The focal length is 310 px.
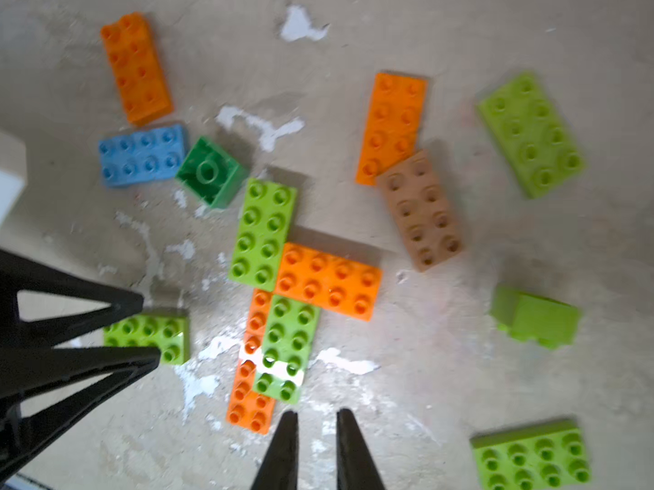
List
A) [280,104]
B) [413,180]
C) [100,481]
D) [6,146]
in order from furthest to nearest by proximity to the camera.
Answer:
[100,481] > [280,104] > [413,180] > [6,146]

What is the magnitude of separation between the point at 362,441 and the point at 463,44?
214mm

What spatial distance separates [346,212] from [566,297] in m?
0.146

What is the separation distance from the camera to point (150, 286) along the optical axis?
0.224 metres

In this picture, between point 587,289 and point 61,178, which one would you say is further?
point 61,178

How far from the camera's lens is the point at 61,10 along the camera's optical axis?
22.1 centimetres

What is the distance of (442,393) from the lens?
0.679 ft

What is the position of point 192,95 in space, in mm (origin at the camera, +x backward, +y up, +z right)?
(-214, 98, -95)

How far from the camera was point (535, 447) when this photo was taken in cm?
19.2

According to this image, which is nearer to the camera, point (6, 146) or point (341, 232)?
point (6, 146)

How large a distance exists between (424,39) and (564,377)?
218mm

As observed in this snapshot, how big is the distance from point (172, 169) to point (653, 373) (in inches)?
12.91

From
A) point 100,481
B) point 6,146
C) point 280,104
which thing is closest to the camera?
point 6,146

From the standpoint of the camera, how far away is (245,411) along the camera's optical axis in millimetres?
211

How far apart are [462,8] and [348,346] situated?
0.700 feet

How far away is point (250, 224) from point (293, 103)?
0.082 meters

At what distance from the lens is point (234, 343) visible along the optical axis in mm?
221

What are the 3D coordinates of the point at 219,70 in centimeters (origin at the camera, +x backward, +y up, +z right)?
(-21.2, 11.3, -7.5)

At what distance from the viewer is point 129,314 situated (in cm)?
19.5

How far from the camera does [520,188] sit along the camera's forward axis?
7.75 inches

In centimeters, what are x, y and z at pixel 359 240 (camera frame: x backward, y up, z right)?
(-20.9, 0.3, 2.1)

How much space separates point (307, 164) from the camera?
20.9 centimetres

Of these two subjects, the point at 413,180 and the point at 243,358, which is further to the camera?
the point at 243,358
